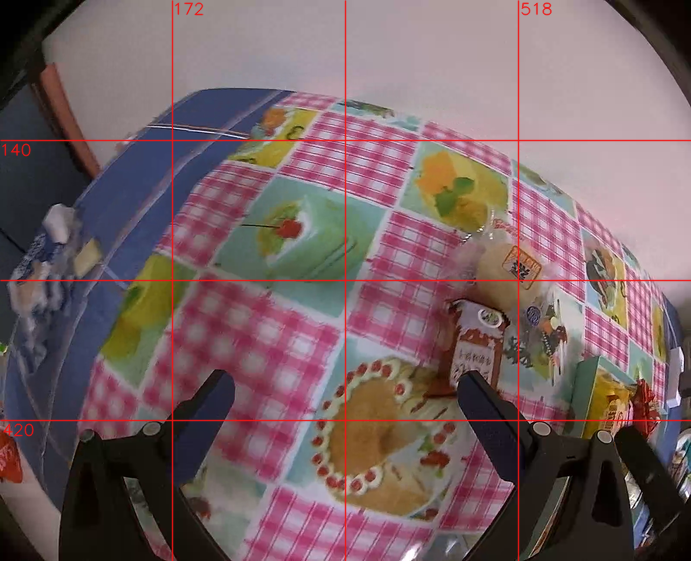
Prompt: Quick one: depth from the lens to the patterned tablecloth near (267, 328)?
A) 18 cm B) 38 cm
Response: A)

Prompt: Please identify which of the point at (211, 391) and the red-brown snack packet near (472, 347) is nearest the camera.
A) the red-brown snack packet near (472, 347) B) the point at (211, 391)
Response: B)

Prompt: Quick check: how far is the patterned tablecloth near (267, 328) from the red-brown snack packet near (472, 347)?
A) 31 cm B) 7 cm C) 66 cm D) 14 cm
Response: D)

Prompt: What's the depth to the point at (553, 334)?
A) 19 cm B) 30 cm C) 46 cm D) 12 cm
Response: A)

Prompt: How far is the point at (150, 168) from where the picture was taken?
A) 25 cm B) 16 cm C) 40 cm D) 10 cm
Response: A)

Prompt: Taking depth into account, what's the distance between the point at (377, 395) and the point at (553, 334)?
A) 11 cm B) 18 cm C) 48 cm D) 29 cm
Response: B)

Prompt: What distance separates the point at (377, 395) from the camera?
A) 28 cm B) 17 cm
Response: B)

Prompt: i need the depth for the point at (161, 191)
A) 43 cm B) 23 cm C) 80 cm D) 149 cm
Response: B)

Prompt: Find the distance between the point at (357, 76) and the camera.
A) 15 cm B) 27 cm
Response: B)

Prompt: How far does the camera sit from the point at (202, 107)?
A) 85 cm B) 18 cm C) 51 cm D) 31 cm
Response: D)

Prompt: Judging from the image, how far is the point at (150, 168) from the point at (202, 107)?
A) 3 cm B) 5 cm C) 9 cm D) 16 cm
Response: D)

